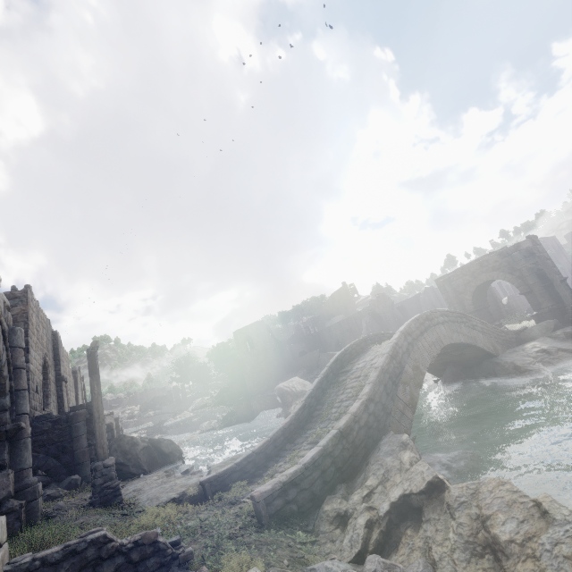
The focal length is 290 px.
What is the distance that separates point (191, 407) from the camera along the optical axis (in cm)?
5784

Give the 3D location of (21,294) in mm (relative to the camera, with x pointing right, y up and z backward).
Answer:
(-11553, -370, -12469)

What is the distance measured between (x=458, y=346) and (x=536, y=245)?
552 inches

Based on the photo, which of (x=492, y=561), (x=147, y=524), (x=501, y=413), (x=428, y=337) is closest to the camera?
(x=492, y=561)

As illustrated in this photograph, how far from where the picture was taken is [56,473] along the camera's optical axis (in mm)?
10922

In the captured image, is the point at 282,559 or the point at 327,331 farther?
the point at 327,331

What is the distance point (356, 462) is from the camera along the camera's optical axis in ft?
25.5

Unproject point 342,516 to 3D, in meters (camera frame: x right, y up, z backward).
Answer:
(1.17, -4.74, -5.89)

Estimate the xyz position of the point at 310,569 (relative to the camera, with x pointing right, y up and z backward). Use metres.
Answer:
(0.35, -4.01, -4.04)

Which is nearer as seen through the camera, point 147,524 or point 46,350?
point 147,524

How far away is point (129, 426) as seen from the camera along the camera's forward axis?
73.2m

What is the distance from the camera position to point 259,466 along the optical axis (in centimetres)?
998

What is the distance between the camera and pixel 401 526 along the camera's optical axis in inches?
194

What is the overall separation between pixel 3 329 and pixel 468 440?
14.7 m

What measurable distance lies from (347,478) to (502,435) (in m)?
7.06

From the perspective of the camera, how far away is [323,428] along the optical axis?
991 centimetres

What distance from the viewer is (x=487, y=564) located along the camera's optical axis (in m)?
3.58

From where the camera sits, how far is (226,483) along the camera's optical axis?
9.25 metres

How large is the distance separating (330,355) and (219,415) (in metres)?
20.8

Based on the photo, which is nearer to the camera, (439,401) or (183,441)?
(439,401)

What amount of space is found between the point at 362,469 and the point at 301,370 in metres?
38.3

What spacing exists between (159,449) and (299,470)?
1303cm

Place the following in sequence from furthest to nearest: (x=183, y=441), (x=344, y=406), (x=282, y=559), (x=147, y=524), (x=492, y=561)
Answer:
(x=183, y=441), (x=344, y=406), (x=147, y=524), (x=282, y=559), (x=492, y=561)
